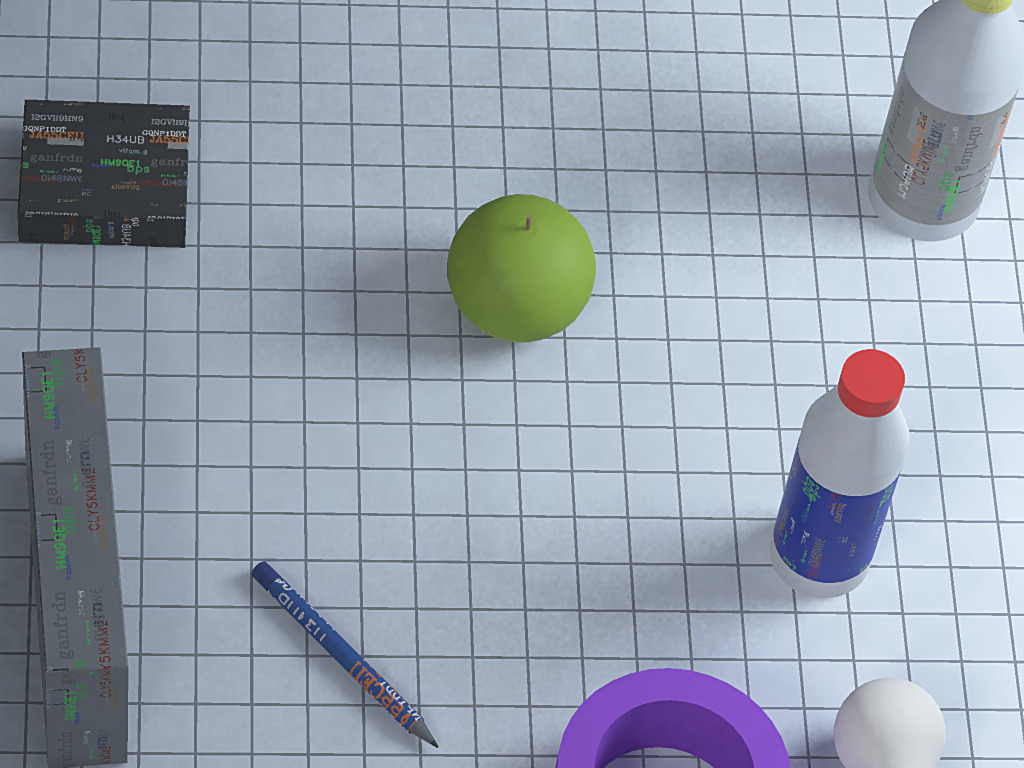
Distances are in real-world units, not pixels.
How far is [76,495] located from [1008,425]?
1.629 feet

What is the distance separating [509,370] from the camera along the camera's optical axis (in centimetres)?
200.7

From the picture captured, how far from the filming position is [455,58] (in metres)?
2.114

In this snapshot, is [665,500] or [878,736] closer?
[878,736]

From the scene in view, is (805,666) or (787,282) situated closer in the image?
(805,666)

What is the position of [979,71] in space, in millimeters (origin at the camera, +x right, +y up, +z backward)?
(235, 157, -1960)

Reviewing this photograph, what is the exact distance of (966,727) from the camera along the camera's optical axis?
191.5cm

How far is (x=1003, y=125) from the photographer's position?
2009 millimetres

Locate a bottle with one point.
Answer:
(842, 479)

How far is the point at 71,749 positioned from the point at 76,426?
153 millimetres

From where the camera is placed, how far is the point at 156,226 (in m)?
2.013

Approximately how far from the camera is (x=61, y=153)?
2.023 metres

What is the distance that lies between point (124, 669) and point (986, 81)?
21.00 inches

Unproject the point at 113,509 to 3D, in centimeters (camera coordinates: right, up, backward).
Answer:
(-18.7, -5.9, -182.9)

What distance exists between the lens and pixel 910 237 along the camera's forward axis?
2.074m

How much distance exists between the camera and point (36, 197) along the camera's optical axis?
2.007 metres

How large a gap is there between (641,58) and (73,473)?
1.494 ft
